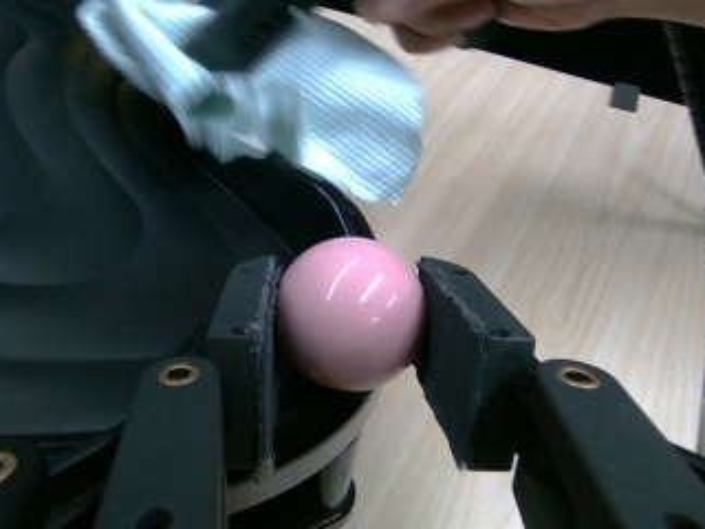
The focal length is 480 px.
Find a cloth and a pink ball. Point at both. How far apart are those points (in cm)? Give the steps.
Cloth: at (320, 104), depth: about 19.2 cm
Pink ball: at (349, 300), depth: about 8.7 cm
Gap across the image: about 7.1 cm
Depth gap = 19.2 - 8.7 = 10.5 cm
Straight-line distance = sqrt(gap across the image^2 + depth gap^2) = sqrt(7.1^2 + 10.5^2) = 12.7 cm
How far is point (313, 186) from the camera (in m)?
0.17
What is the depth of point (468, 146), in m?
0.37
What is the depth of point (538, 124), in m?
0.39
